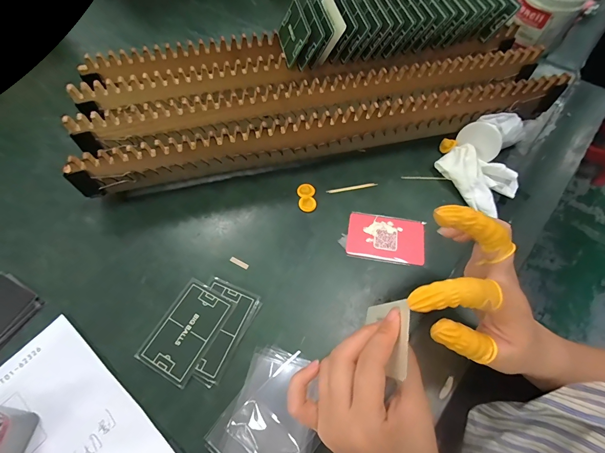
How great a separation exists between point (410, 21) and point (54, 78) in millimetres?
540

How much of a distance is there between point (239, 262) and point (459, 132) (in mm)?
320

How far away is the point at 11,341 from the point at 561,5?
826 millimetres

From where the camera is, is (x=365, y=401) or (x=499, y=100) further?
(x=499, y=100)

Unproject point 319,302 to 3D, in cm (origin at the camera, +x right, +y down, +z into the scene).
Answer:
(1.8, 7.9, 32.0)

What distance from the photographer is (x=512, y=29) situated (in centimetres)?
42.0

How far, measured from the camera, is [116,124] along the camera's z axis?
34.8 cm

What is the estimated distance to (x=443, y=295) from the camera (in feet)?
0.668

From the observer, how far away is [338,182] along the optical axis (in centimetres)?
38.9

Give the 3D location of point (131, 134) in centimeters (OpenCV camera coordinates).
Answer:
(-20.0, -10.7, 36.1)

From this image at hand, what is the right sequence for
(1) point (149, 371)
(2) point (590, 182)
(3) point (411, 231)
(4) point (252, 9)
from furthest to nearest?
(2) point (590, 182), (4) point (252, 9), (3) point (411, 231), (1) point (149, 371)

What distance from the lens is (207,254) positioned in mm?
345

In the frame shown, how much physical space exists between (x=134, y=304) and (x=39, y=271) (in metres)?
0.118

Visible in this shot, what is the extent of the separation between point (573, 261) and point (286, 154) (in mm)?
1314

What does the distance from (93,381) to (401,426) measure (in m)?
0.268

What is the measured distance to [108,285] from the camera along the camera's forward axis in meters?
0.325

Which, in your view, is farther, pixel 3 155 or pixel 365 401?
pixel 3 155

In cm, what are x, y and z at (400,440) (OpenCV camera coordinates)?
(6.2, 13.7, 19.7)

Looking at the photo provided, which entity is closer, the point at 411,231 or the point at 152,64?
the point at 411,231

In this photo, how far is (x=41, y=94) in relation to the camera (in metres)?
0.468

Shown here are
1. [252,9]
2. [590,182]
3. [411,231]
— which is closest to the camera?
[411,231]

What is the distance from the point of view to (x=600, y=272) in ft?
3.737

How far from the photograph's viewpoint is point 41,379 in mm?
286
